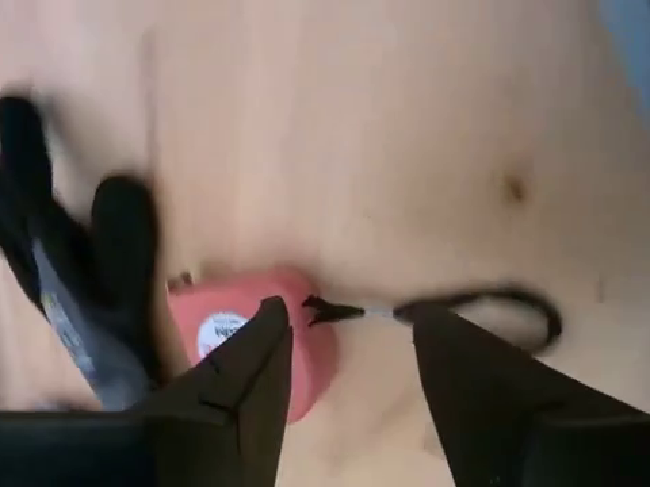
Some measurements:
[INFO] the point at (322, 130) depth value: 14.5 centimetres
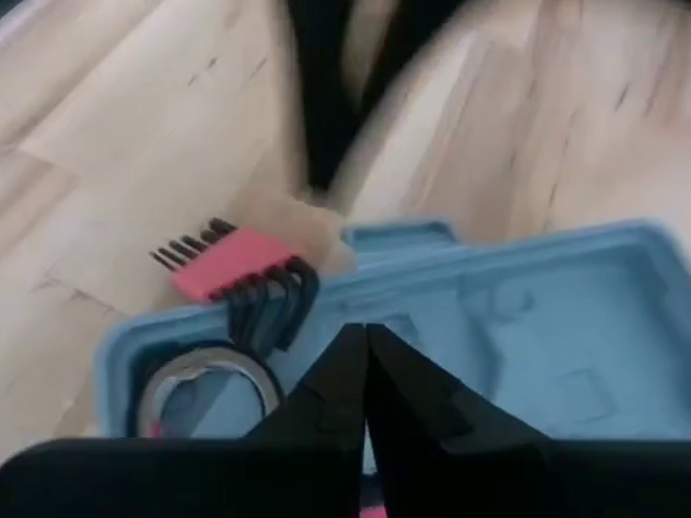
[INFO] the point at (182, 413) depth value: 14.4 centimetres
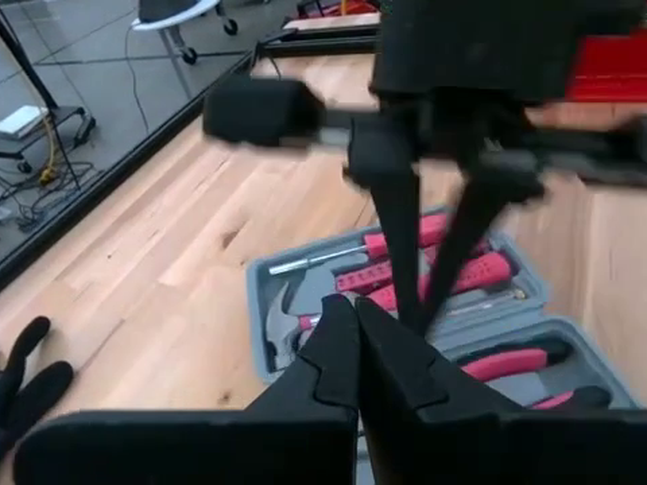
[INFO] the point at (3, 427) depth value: 31.9 centimetres
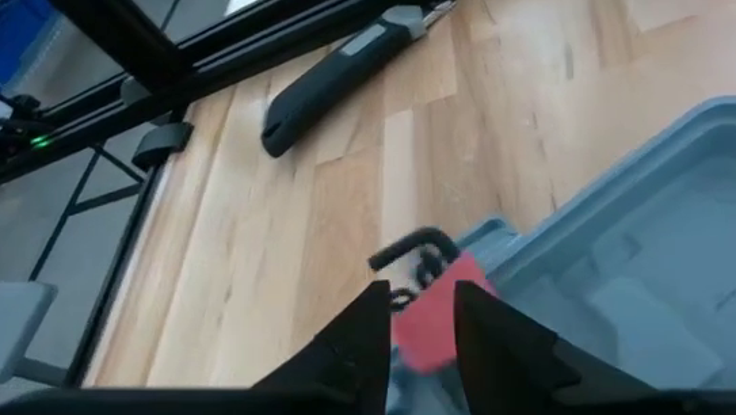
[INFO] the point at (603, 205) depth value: 15.8 centimetres
